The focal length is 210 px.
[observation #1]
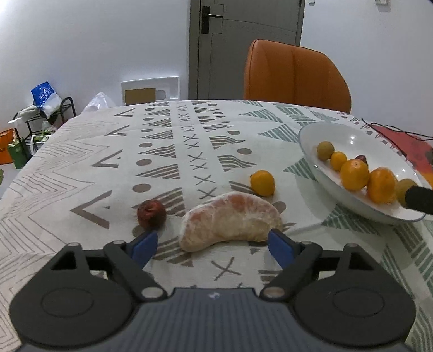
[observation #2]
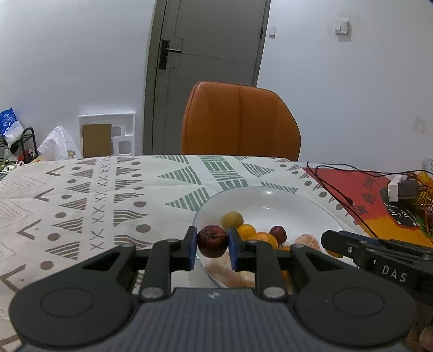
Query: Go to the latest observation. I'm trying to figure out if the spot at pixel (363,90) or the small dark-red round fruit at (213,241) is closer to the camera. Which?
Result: The small dark-red round fruit at (213,241).
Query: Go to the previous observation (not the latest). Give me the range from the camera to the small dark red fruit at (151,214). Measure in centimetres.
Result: 15.9cm.
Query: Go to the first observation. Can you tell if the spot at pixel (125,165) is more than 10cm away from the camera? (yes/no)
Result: Yes.
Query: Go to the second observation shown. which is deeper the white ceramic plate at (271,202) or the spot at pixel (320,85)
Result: The spot at pixel (320,85).
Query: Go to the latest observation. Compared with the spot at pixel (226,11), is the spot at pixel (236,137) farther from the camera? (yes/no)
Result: No.
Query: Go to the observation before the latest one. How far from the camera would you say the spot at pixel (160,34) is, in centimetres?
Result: 122.2cm.
